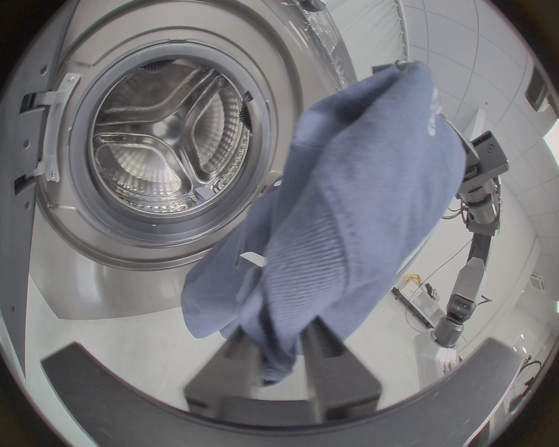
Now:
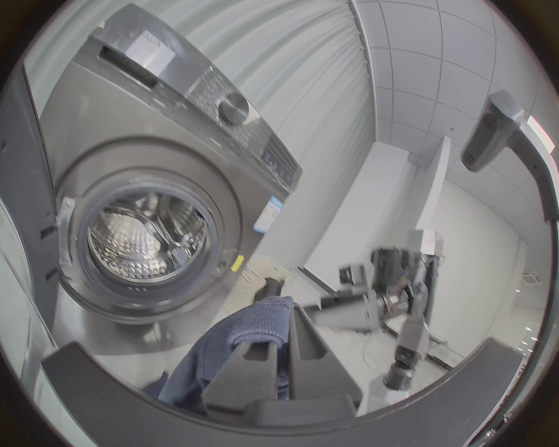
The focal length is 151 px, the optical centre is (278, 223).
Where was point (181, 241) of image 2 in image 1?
[206, 179]
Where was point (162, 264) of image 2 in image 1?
[183, 205]
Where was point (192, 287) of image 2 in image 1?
[227, 219]
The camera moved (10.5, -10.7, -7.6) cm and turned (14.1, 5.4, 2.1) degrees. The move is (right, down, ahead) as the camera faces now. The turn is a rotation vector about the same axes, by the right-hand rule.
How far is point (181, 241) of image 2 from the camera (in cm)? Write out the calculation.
Match in image 1: (206, 179)
Lens distortion: too large to triangulate
Estimated depth ~ 59.2 cm
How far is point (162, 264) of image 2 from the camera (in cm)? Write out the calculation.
Match in image 1: (183, 205)
Lens distortion: too large to triangulate
Estimated depth ~ 51.6 cm
